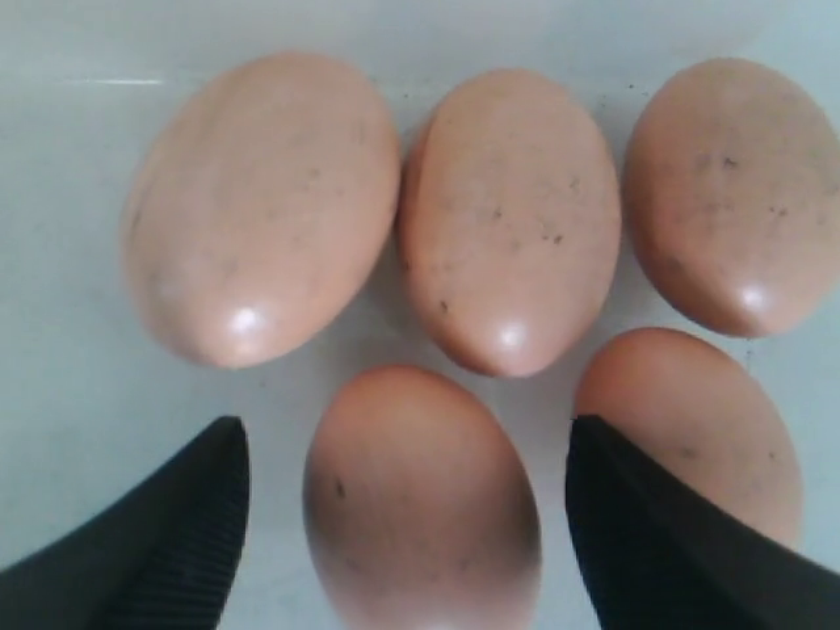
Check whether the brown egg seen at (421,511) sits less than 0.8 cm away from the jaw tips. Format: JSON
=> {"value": false}
